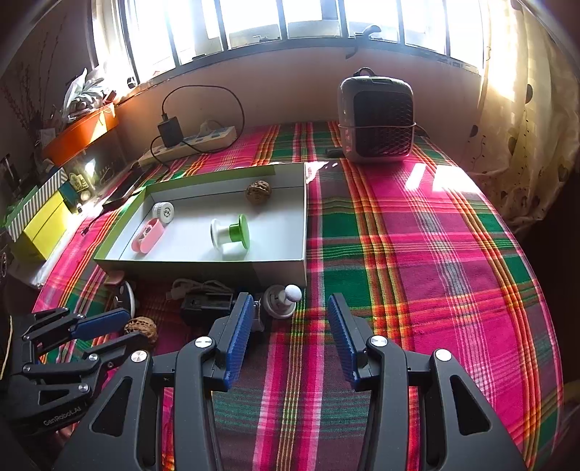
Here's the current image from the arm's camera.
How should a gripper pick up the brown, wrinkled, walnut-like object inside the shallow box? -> Close the fingers gently around its sides, so that it neither cracks nor rolls away.
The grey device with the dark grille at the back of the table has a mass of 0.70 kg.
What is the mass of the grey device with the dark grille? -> The grey device has a mass of 0.70 kg.
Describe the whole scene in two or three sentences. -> A black and blue-grey gripper reaches over a table covered with a colourful plaid cloth. On the table are a shallow box holding a few small items, several loose objects near it, and a grey device with a dark grille at the back. Behind the table are a curved window and a pale patterned curtain.
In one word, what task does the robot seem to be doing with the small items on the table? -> Tidying
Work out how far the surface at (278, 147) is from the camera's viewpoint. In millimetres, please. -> 387 millimetres
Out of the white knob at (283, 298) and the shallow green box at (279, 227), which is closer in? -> The white knob
